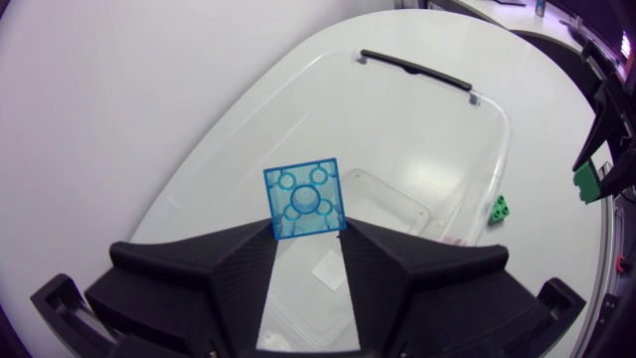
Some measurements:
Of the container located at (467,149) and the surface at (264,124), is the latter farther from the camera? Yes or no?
No.
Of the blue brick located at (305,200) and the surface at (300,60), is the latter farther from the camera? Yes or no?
Yes.
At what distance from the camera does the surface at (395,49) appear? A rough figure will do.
Around 48 centimetres.
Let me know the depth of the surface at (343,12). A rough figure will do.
Around 74 centimetres.
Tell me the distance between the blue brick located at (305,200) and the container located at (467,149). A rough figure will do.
Around 32 centimetres.
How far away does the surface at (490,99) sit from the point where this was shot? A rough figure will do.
Around 33 centimetres.
